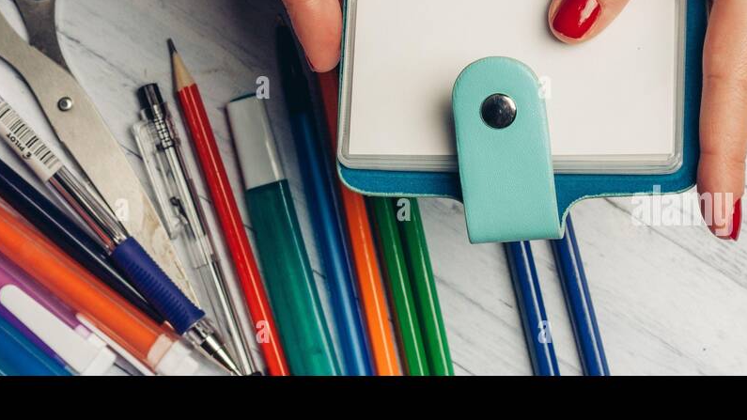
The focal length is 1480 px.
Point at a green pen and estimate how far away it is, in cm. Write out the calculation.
Pixel: (281, 241)
Endpoints: (241, 99), (315, 373)
Size in the image = sqrt((315 - 241)**2 + (373 - 99)**2) = 284 px
Actual size ~ 9.0 cm
Distance from the camera = focal length * actual size / size in the image = 1480 * 9.0 / 284 = 46.9 cm
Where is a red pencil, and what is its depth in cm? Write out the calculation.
Pixel: (226, 215)
Endpoints: (168, 39), (281, 374)
Size in the image = sqrt((281 - 168)**2 + (374 - 39)**2) = 354 px
Actual size ~ 11.3 cm
Distance from the camera = focal length * actual size / size in the image = 1480 * 11.3 / 354 = 47.2 cm
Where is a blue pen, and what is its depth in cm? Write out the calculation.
Pixel: (323, 211)
Endpoints: (282, 25), (360, 373)
Size in the image = sqrt((360 - 282)**2 + (373 - 25)**2) = 357 px
Actual size ~ 11.4 cm
Distance from the camera = focal length * actual size / size in the image = 1480 * 11.4 / 357 = 47.3 cm
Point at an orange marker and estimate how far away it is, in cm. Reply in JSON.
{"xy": [35, 256], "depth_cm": 46.5}
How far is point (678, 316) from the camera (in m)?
0.485
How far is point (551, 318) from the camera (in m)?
0.483
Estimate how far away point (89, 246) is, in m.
0.467
